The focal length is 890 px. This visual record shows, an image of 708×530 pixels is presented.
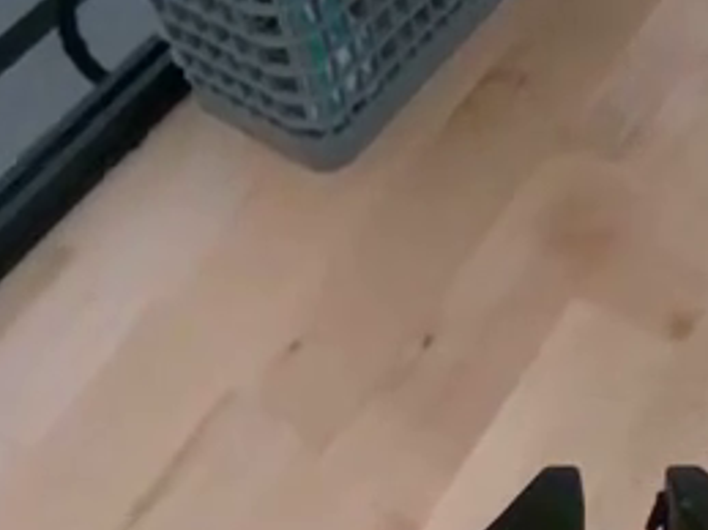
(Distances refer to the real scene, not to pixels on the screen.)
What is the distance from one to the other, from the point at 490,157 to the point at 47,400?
20.2 cm

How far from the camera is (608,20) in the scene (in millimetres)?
420

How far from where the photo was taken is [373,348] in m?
0.35

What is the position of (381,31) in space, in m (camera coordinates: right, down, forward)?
(0.013, -0.094, 0.377)

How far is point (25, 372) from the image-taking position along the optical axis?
1.230 ft

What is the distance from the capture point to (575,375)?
0.32 meters

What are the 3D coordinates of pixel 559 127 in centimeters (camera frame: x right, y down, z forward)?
(9.1, -6.1, 39.0)

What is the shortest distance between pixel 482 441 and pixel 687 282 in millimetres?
104

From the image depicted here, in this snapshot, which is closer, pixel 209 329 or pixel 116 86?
pixel 209 329

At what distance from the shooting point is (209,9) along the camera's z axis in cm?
36.4

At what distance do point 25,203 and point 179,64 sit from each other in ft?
0.28

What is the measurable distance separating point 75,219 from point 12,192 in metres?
0.03

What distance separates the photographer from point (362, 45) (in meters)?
0.37

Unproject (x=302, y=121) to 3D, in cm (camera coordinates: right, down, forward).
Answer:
(-1.9, -5.8, 38.3)

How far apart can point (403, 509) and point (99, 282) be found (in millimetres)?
163

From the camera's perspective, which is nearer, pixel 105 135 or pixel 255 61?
pixel 255 61

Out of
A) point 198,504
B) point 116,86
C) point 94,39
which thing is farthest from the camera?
point 94,39

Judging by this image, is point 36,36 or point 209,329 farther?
point 36,36

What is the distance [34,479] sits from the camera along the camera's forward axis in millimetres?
348

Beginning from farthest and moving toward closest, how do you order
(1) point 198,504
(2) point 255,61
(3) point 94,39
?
(3) point 94,39 → (2) point 255,61 → (1) point 198,504

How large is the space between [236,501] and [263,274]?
3.77 inches

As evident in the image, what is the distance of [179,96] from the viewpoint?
1.441 feet

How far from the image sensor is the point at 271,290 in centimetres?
37.3
